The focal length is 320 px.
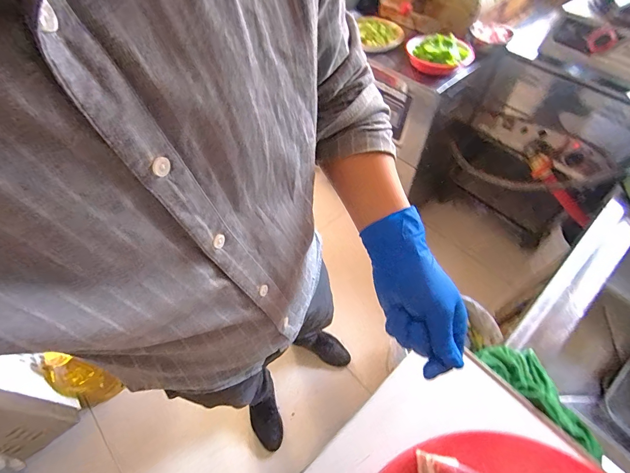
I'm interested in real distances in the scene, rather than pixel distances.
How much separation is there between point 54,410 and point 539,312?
1.349 meters

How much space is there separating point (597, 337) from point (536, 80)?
92.8 centimetres

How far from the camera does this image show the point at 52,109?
0.446 ft

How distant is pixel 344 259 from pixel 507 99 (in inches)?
37.40

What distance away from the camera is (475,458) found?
38.4 cm

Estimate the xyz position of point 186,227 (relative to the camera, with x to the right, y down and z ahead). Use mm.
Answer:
(-87, -6, 217)

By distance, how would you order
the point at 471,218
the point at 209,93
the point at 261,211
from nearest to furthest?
the point at 209,93, the point at 261,211, the point at 471,218

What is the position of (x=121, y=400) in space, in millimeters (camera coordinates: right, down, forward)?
(-750, 634, 1247)

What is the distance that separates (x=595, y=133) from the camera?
3.821ft

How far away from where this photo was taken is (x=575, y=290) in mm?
624

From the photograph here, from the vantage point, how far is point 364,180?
351mm

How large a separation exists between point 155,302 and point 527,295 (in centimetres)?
162.8

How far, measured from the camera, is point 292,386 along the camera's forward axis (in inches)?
49.56

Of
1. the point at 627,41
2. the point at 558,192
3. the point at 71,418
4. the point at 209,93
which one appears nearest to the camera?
the point at 209,93

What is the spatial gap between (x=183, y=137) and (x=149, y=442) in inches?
53.40

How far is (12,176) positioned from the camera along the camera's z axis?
0.140 metres

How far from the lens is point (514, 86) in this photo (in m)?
1.291

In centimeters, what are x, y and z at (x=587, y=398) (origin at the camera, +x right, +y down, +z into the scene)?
(59.1, 35.1, 69.7)

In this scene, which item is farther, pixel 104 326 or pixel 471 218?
pixel 471 218

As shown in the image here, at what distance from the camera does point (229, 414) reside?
1.171 meters

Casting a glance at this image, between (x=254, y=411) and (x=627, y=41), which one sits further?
(x=254, y=411)

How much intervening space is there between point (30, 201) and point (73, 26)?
0.260 ft

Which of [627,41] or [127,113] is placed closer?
[127,113]
